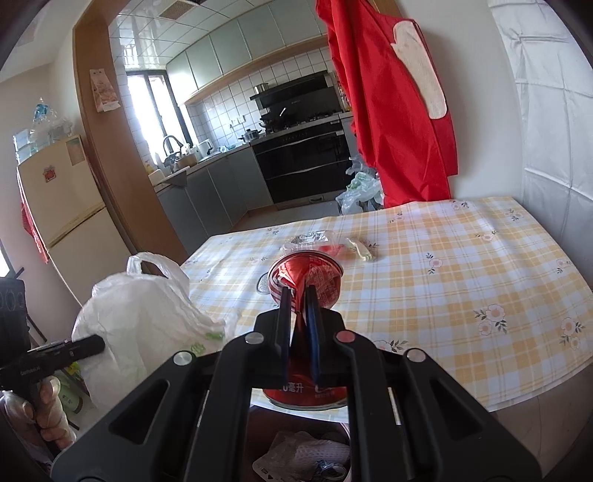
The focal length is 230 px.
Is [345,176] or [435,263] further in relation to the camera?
[345,176]

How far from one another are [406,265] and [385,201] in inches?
14.10

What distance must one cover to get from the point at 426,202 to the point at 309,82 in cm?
210.4

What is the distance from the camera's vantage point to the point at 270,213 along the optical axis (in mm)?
2375

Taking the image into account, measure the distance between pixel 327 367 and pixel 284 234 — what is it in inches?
27.22

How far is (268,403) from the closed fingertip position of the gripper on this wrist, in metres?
0.264

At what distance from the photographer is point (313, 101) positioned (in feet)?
6.928

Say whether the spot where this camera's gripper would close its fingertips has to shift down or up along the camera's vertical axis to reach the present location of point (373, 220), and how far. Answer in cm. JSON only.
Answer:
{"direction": "up", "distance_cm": 8.6}

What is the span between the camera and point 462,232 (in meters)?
0.453

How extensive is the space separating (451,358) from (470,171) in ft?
1.820

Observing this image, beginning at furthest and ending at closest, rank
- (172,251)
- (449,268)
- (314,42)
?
(314,42)
(172,251)
(449,268)

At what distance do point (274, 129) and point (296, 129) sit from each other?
33.1 cm

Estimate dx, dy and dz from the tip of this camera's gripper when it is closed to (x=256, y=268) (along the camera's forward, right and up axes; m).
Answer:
(0.493, -0.114, -0.049)

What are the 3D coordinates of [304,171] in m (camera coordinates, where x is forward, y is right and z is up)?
(2.123, 0.068, 0.635)

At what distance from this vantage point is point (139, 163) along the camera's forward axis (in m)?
1.159

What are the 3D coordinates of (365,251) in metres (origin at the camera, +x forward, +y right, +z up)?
(0.512, 0.159, -0.032)

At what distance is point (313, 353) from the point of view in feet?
0.259

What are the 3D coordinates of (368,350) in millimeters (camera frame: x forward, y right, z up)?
(71, 25, -40)

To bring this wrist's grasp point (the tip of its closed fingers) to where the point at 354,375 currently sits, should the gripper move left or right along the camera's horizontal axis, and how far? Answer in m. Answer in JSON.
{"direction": "right", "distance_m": 0.017}

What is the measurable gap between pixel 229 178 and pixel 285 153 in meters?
0.632

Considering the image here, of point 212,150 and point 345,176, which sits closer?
point 345,176

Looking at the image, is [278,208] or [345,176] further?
[278,208]

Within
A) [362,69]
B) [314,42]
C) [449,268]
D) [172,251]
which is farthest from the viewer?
[314,42]

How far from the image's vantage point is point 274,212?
2385 millimetres

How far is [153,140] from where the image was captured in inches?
79.43

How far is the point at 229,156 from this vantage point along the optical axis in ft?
7.185

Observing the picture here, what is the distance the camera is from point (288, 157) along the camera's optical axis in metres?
2.086
